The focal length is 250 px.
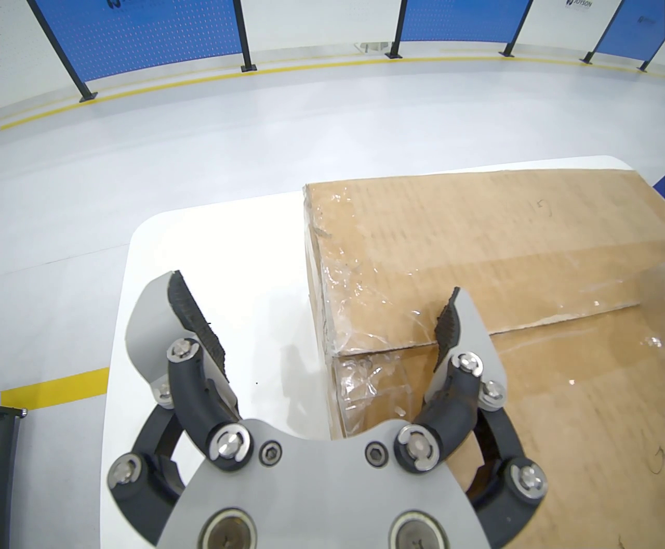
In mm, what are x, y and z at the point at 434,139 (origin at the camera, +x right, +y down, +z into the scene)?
(757, -953, 1648)

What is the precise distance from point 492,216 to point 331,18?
295.6 centimetres

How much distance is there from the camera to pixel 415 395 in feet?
0.356

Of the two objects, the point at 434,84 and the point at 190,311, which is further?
the point at 434,84

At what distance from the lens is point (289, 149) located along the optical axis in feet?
5.101

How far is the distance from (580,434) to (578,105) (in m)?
3.479

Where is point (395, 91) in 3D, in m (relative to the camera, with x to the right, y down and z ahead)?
(0.600, -1.570, 2.003)

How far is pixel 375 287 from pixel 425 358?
0.041m

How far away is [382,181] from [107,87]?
3.114m

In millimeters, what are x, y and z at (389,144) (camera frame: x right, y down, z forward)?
(440, -892, 1610)

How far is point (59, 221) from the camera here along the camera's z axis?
4.042ft

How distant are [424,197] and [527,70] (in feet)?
12.349

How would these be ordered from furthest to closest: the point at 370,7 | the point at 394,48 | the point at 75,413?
the point at 394,48 > the point at 370,7 > the point at 75,413

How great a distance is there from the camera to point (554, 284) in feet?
0.447

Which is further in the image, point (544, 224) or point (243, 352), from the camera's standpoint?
point (243, 352)

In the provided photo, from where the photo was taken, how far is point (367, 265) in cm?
13.5

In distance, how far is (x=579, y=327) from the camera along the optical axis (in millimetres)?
126

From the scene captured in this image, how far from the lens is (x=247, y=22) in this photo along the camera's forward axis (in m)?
1.929

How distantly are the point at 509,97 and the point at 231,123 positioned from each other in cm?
235.5

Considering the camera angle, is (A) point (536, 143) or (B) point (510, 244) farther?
(A) point (536, 143)

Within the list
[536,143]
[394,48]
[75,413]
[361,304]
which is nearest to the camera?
[361,304]

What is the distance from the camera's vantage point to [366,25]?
2.150 meters

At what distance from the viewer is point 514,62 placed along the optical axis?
2515 mm
